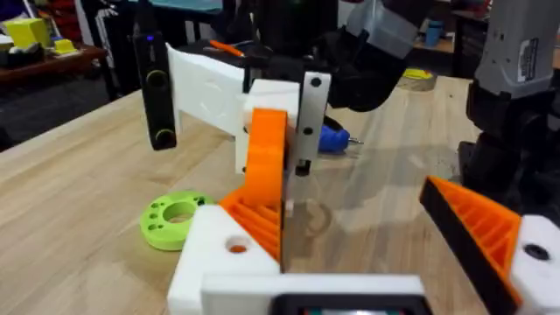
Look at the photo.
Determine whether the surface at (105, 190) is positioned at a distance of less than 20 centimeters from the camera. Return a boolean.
false

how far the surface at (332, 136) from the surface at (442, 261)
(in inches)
approx. 9.2 inches

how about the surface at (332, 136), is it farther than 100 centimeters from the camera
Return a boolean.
false

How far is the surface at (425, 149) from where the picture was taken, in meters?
approx. 0.549 meters

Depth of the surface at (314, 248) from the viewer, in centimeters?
approx. 36.2 centimeters

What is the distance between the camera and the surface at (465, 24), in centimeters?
approx. 144.1 centimeters

